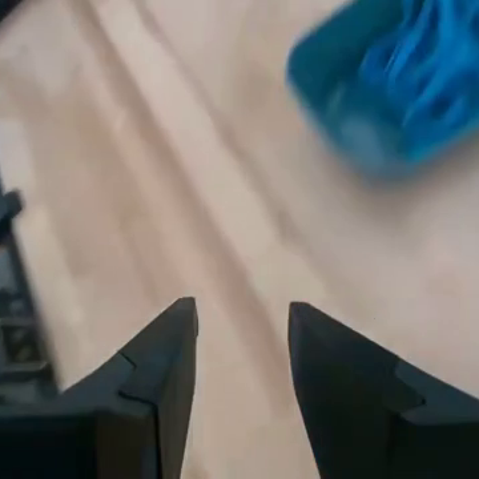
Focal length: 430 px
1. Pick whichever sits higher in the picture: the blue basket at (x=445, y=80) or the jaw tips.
the blue basket at (x=445, y=80)
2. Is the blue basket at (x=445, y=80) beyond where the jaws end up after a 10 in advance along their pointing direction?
no
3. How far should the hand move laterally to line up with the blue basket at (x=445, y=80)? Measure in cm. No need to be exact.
right: 13
